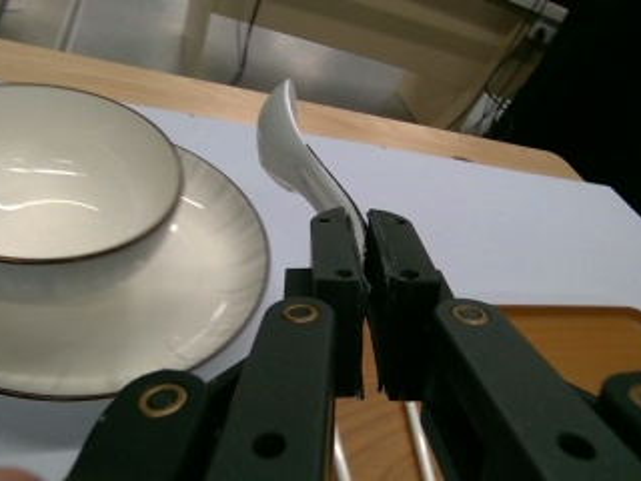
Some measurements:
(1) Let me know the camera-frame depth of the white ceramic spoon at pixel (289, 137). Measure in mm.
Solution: 164mm
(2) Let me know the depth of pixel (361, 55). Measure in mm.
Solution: 1625mm
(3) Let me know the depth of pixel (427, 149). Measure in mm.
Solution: 538mm
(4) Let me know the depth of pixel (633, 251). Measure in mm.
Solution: 514mm
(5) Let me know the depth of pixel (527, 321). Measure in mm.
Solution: 344mm
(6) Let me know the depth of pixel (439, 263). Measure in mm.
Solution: 361mm
